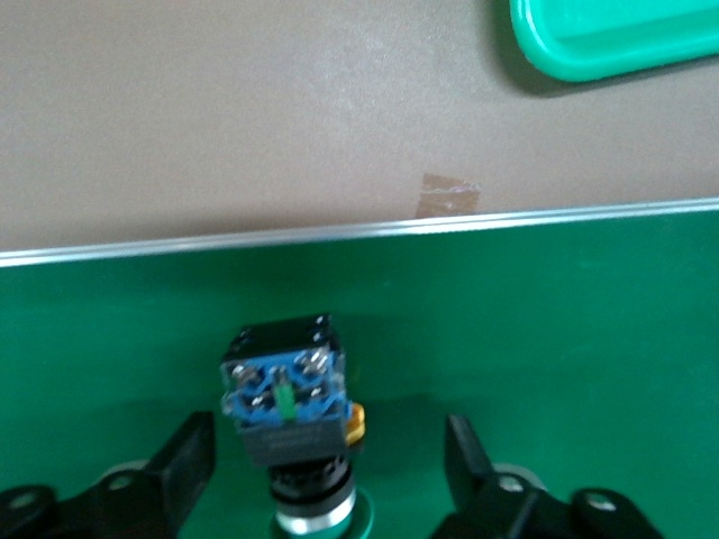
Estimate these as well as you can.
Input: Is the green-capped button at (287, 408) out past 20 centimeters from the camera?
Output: no
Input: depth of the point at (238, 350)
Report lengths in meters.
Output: That's 0.132 meters.
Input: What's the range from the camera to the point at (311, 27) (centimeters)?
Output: It's 19.2 centimeters away.
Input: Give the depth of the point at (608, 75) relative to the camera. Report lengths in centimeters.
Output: It's about 18.4 centimeters away.
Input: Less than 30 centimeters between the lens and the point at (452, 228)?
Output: yes
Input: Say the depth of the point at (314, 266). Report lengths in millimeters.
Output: Around 149 millimeters.
